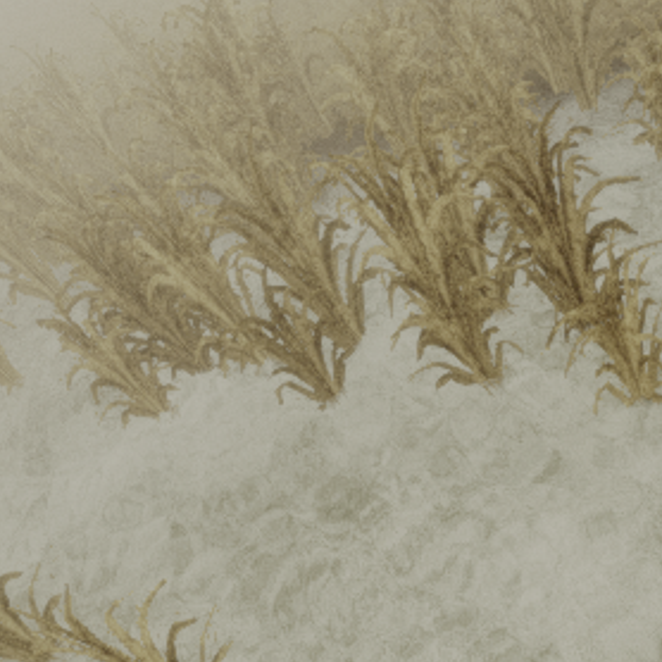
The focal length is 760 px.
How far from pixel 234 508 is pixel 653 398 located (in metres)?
3.09

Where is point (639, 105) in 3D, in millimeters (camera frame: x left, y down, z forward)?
(-2811, -2036, 6609)

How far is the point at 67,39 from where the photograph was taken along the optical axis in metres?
18.2

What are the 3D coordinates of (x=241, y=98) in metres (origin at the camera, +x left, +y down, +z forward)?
(0.76, -2.16, 7.51)

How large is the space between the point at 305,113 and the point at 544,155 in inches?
209

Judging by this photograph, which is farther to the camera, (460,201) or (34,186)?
(34,186)

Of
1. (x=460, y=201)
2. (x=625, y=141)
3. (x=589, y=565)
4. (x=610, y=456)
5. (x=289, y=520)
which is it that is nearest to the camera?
(x=589, y=565)

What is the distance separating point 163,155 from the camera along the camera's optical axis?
10069mm

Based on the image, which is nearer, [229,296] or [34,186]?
[229,296]

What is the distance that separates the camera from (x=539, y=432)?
4803mm

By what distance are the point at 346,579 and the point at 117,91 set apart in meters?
8.64

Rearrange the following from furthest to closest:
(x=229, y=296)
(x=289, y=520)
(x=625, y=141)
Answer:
(x=625, y=141) > (x=229, y=296) > (x=289, y=520)

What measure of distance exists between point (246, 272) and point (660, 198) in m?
4.07

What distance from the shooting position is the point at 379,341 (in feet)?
20.2

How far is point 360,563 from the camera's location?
4.80 meters

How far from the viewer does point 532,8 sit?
6805mm

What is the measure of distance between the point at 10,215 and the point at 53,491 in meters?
3.34

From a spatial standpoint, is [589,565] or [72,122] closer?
[589,565]

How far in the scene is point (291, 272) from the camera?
550 centimetres

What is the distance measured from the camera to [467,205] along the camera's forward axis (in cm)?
488

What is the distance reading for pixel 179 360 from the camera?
663cm

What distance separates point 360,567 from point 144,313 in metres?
2.79

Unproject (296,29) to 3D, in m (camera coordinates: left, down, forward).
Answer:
(0.40, -4.37, 11.59)
